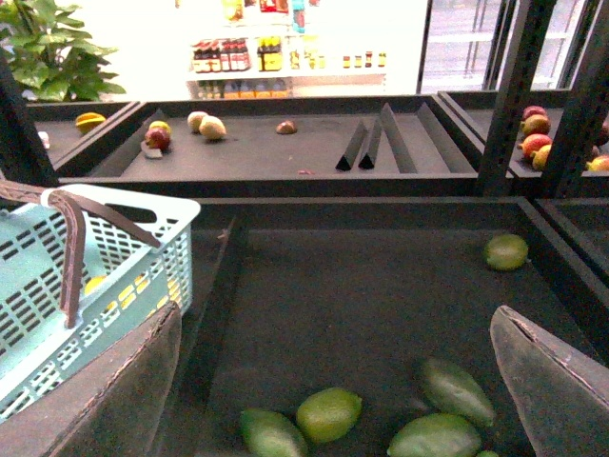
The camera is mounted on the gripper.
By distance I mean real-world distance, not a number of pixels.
Distance from the point at column 555, row 416 to the point at column 519, row 368? A rough figure will do. 12 millimetres
Distance from the point at column 327, row 325 to the point at column 488, row 140? A rough figure will do. 511 millimetres
Distance from the point at column 12, row 143 to the point at column 521, row 401? A rough figure will do. 1000 millimetres
distance camera the point at column 327, row 325
A rough figure will do. 624 millimetres
Depth-wise, the point at column 12, row 143 or the point at column 519, row 368: which comes first? The point at column 519, row 368
